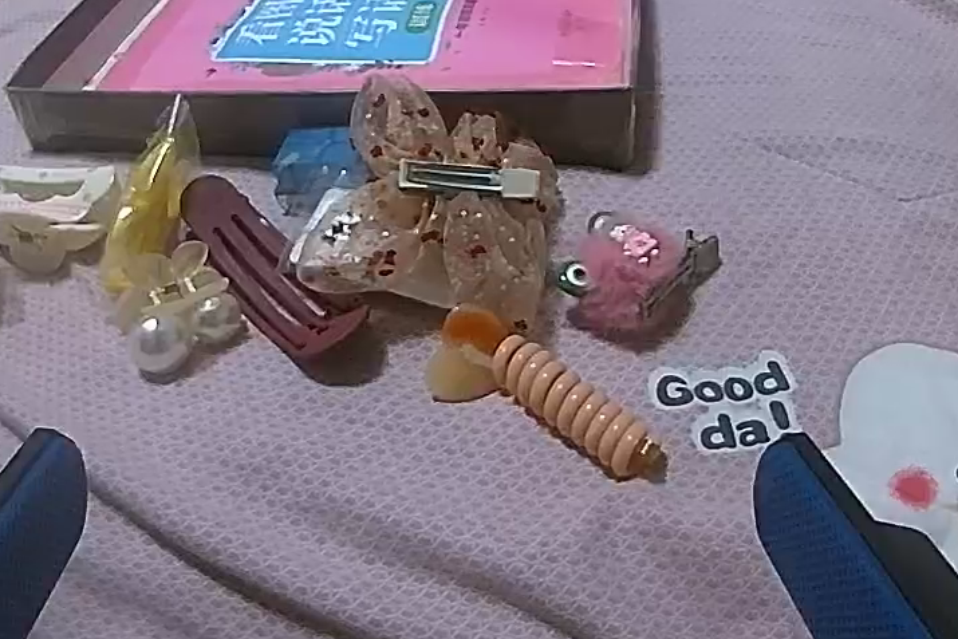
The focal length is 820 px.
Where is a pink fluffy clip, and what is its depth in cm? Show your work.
Pixel: (630, 263)
Edge pixels: (622, 340), (648, 227)
Apparent span = √((648 - 622)² + (340 - 227)²) = 116 px
Real span ≈ 3.8 cm
Distance from the camera = focal length × real span / apparent span = 820 × 3.8 / 116 = 26.9 cm
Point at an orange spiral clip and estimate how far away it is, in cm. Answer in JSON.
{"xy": [563, 385], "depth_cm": 24.7}
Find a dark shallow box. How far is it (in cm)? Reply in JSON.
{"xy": [106, 109], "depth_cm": 36.4}
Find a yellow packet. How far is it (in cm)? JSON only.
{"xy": [153, 189], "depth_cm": 30.6}
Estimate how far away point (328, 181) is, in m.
0.32
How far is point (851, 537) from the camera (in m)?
0.09
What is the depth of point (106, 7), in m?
0.46
